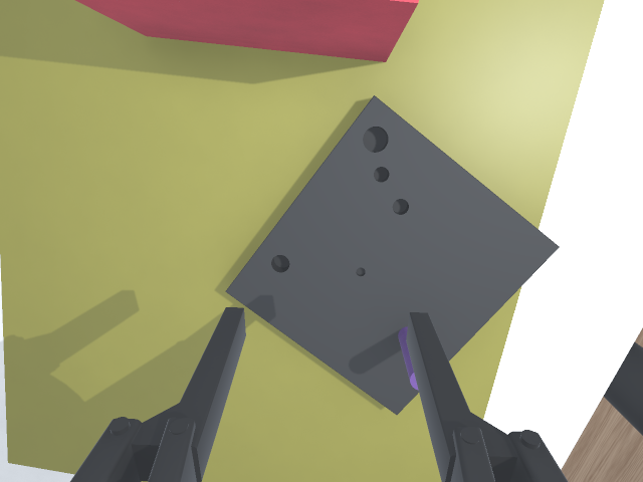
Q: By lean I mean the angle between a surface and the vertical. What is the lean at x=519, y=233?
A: 90 deg
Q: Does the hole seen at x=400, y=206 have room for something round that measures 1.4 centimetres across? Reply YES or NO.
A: NO
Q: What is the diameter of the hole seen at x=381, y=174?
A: 0.9 centimetres
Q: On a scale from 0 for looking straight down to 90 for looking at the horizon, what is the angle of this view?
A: 14 deg
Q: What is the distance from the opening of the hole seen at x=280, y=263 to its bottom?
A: 1.1 centimetres
